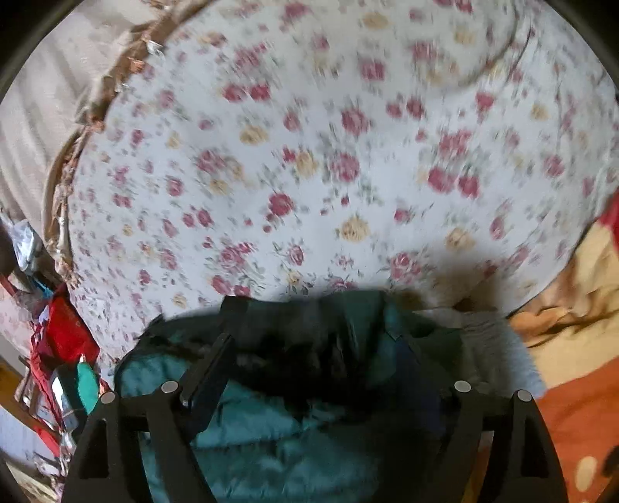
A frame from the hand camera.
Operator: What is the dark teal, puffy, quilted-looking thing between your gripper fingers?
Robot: A padded jacket or similar garment
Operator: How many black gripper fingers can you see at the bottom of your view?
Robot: Two
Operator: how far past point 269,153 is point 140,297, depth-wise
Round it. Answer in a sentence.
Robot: Subtracting the depth of point 269,153 from that of point 140,297 gives 12cm.
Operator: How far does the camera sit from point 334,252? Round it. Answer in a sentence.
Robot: As far as I can tell, point 334,252 is 23cm from the camera.
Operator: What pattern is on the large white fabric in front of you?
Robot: Pink and yellow flowers
